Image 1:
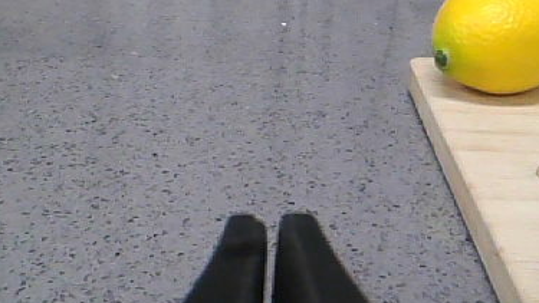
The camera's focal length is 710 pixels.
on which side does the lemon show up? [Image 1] Right.
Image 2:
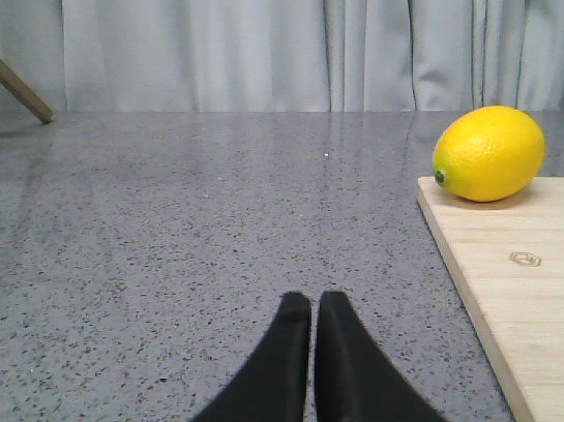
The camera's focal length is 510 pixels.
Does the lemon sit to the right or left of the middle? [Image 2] Right.
